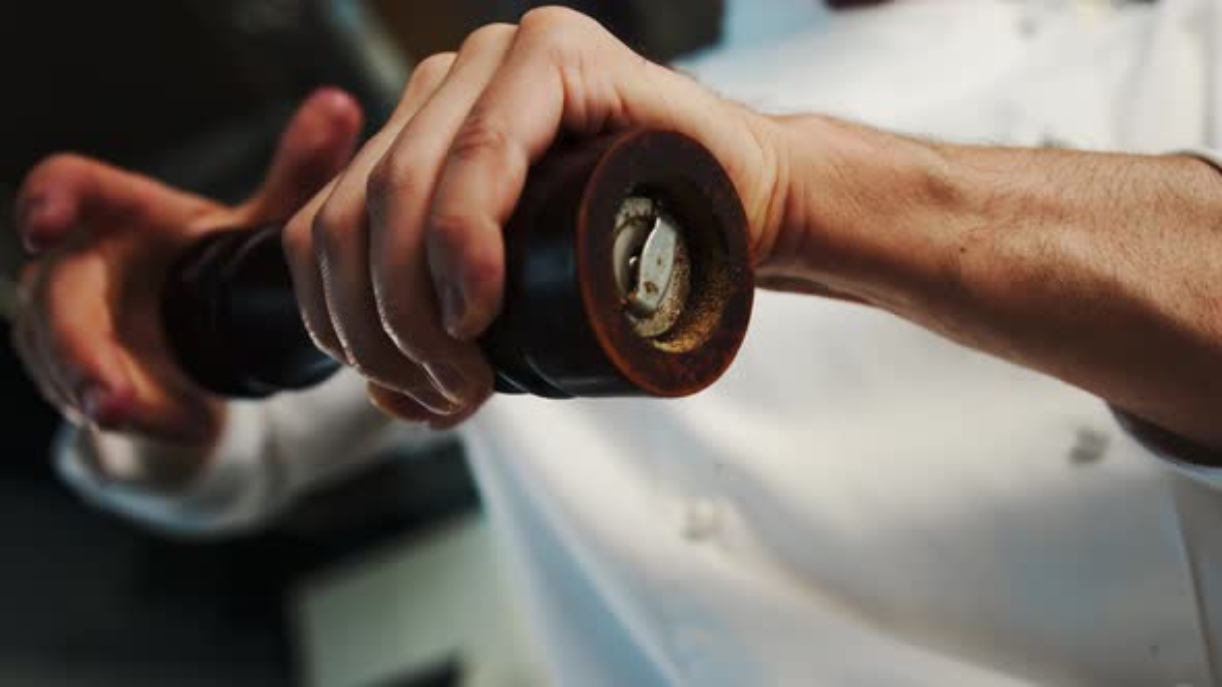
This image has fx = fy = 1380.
Along the camera's viewing axis, the surface at (570, 234) is 31.1 centimeters out.
The wooden pepper mill seen at (566, 284) has a depth from the camera of 31.2 centimeters.
Going straight from the wooden pepper mill seen at (566, 284) to the surface at (1001, 284) covers 16.6 centimeters.
